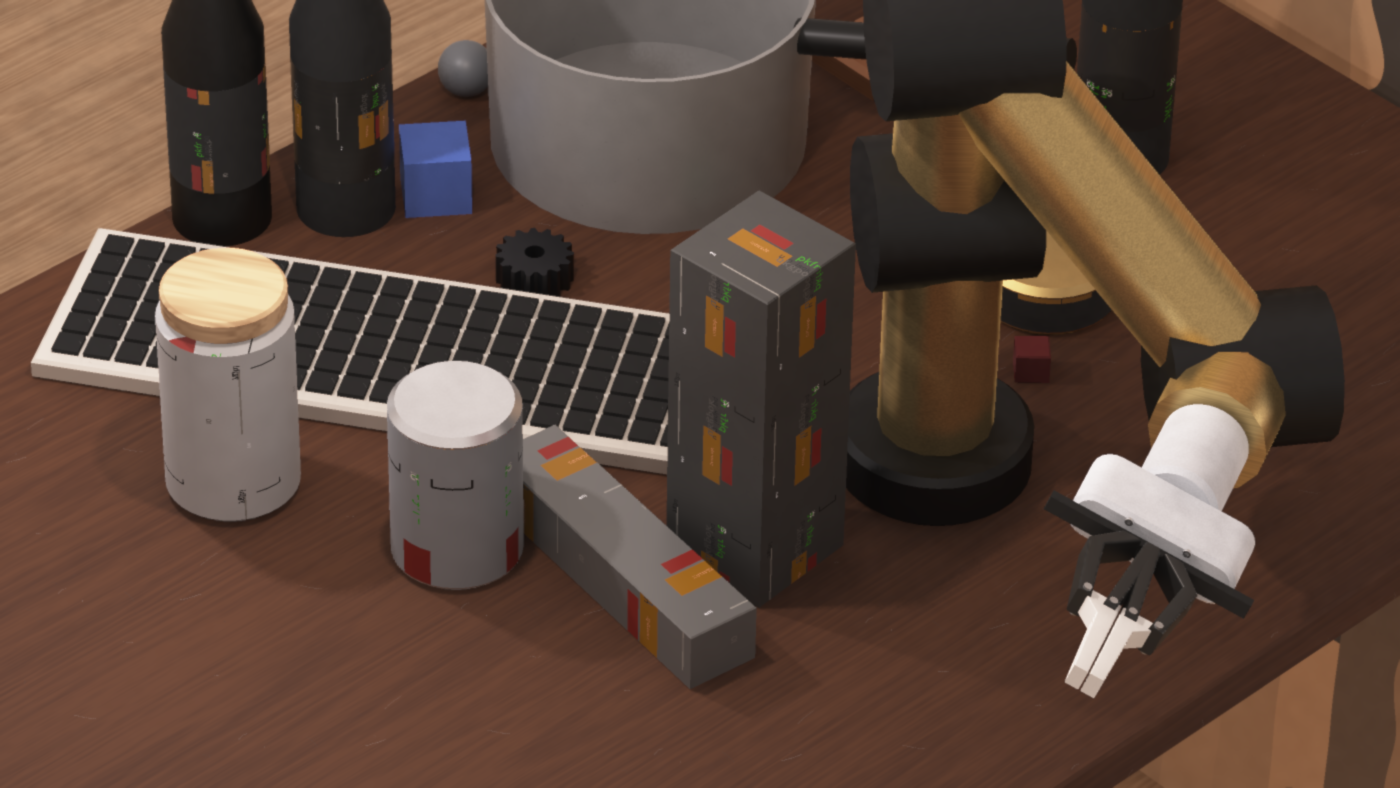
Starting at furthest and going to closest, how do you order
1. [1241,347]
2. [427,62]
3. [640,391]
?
[427,62] → [640,391] → [1241,347]

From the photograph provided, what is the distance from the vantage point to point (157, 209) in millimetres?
4479

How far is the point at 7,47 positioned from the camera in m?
4.65

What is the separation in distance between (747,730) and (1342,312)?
510mm

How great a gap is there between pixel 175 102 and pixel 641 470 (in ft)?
1.19

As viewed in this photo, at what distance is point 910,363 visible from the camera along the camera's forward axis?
3.04m

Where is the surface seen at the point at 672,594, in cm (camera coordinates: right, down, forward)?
(-1.5, 10.9, 297.3)

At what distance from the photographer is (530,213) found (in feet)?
10.81

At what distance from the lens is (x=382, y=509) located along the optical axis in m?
3.08

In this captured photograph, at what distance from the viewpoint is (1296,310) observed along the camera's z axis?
2.96 metres

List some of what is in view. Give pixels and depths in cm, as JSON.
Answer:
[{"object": "gear", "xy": [535, 263], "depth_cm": 322.5}, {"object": "jar", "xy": [228, 384], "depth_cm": 300.2}]

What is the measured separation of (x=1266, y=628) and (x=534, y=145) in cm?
55.9

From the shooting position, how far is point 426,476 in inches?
117.21

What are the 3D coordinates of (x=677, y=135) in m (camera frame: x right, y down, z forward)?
(-0.013, -0.153, 3.234)

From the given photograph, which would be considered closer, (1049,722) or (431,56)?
(1049,722)

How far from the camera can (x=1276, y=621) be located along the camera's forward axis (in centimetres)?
302.1

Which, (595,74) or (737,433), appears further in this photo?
(595,74)

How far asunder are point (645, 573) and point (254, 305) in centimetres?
25.9
